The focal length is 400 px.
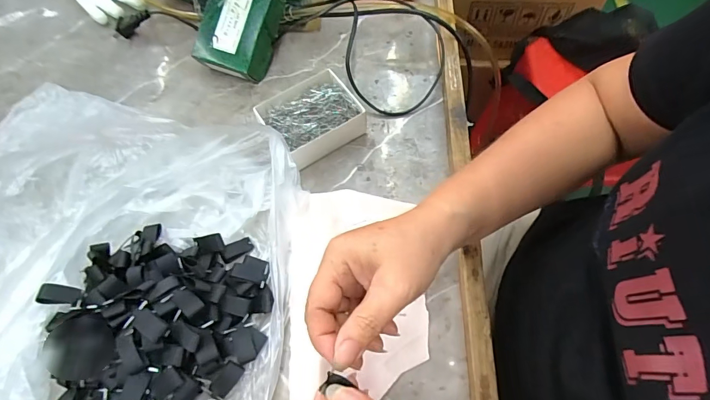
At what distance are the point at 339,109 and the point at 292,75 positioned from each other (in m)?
0.114

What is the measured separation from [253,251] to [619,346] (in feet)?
1.021

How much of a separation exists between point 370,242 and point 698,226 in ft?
0.567

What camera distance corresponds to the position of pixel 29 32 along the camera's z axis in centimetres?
55.8

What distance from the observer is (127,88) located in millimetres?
503

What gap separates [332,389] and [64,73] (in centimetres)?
54.3

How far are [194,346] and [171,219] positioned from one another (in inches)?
5.73

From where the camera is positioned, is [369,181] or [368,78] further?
[368,78]

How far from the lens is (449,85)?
45.8 centimetres

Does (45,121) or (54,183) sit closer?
(54,183)

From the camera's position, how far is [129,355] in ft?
1.060

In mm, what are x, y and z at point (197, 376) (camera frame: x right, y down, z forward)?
(-135, 151, 343)

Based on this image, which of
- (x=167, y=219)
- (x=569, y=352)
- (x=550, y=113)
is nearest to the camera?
(x=569, y=352)

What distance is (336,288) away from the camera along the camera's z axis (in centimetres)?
25.0

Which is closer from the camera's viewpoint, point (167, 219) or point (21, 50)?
point (167, 219)

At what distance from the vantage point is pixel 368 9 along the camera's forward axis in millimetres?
495

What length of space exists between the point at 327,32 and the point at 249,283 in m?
0.349

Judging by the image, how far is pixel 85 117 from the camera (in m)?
0.476

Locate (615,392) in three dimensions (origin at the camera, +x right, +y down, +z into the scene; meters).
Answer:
(0.161, 0.119, 0.248)

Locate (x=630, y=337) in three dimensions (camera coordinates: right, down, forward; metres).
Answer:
(0.158, 0.079, 0.228)

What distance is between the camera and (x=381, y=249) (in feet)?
0.827

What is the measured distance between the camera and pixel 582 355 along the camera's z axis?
275 mm

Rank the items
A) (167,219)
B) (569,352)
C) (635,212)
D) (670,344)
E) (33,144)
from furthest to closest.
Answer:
(33,144) > (167,219) > (569,352) > (635,212) > (670,344)
